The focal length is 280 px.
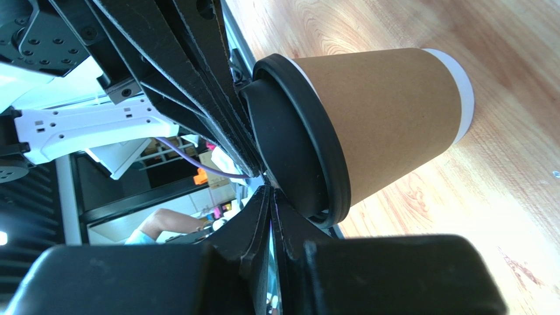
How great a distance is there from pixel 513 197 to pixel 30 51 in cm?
31.4

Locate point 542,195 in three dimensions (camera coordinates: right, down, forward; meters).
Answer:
(0.122, 0.018, 0.128)

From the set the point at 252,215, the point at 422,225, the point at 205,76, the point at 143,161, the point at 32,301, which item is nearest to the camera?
the point at 32,301

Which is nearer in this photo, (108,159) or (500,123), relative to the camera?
(500,123)

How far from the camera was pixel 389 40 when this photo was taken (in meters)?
0.183

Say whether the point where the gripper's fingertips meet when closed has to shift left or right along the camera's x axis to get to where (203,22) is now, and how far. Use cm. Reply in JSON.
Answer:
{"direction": "left", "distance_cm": 3.2}

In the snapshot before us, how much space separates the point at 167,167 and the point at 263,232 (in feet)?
16.045

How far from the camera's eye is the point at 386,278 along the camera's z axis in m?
0.031

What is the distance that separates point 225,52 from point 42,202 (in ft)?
14.798

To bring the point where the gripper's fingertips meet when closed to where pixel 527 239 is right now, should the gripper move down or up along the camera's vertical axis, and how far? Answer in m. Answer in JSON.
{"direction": "down", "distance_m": 0.025}

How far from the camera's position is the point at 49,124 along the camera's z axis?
1.254ft

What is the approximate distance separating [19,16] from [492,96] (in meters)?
0.280

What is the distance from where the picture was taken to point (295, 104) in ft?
0.364

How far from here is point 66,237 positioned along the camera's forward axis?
368.6 centimetres

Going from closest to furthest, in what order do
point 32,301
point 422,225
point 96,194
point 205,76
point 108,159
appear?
point 32,301 → point 205,76 → point 422,225 → point 108,159 → point 96,194

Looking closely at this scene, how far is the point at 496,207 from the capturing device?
0.492 ft

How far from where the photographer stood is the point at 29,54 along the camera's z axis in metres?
0.199

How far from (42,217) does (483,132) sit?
4.447 m

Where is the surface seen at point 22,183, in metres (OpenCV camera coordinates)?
(-3.064, 0.331, 3.366)

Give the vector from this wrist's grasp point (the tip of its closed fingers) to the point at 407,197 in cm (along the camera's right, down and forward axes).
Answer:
(10.1, 1.5, 6.7)

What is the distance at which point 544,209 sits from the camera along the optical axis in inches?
5.08

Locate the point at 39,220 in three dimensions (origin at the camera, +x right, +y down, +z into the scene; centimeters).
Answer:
(-281.5, 76.4, 331.9)

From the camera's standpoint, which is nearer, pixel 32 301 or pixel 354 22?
pixel 32 301

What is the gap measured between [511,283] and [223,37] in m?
0.205

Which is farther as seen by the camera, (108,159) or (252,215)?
(108,159)

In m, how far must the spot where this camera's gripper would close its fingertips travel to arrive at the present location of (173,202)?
4.487

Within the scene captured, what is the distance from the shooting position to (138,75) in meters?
0.149
